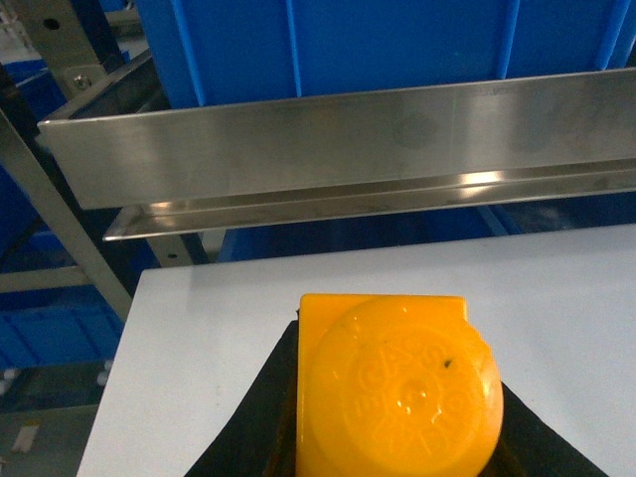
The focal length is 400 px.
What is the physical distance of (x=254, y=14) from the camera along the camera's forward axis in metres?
0.235

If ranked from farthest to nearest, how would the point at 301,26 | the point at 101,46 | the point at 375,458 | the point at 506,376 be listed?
the point at 101,46 > the point at 506,376 > the point at 301,26 > the point at 375,458

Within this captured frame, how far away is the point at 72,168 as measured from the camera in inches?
11.32

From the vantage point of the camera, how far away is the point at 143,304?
38.3 centimetres

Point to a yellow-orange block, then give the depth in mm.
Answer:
(397, 387), 63 mm

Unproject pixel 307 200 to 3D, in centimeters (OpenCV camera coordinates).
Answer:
(-1.6, -3.9, 32.8)

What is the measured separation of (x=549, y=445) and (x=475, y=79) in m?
0.260

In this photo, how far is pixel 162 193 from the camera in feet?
0.995

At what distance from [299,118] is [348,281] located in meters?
0.169

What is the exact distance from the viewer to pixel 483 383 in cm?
6.3

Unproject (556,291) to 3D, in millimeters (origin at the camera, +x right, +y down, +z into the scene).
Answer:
(207, 40, 361)

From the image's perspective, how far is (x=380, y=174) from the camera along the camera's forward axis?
299 mm

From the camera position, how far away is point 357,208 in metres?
0.324

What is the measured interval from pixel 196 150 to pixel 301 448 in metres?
0.255

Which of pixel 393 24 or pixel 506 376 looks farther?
pixel 506 376

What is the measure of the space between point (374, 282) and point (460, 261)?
90mm

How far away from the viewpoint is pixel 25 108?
1.269 feet

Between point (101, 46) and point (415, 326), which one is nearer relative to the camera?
point (415, 326)
